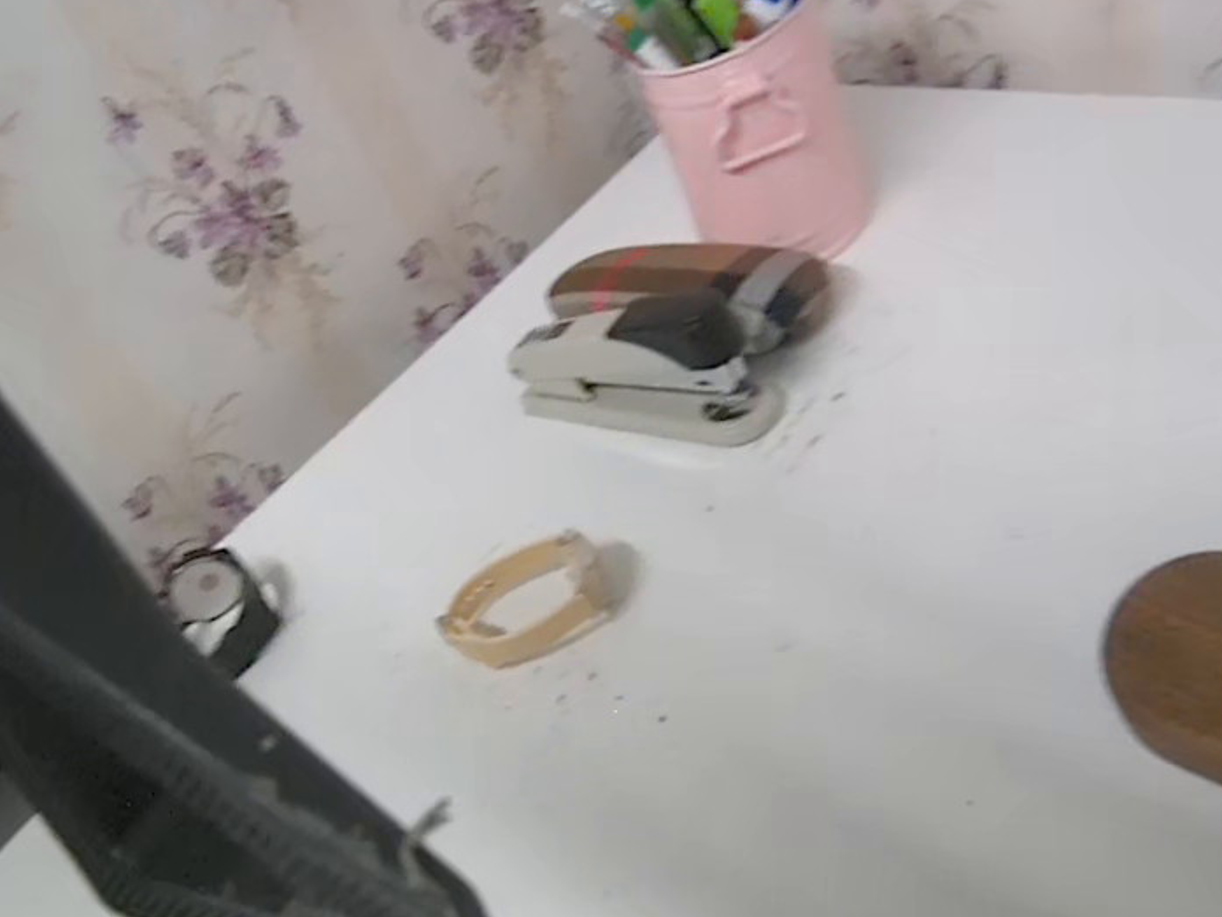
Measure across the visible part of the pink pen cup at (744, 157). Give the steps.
Real size: about 8.1 cm
Edge pixels: (683, 182), (844, 117)
Size in the image = sqrt((844 - 683)^2 + (182 - 117)^2) = 174 px
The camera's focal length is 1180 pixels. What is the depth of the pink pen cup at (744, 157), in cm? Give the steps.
Depth = focal length * real size / size in the image = 1180 * 8.1 / 174 = 54.9 cm
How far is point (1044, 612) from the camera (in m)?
0.41
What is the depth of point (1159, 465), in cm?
43.2
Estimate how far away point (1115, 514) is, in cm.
42.5
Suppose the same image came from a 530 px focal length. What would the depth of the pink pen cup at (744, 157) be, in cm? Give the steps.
Depth = focal length * real size / size in the image = 530 * 8.1 / 174 = 24.7 cm
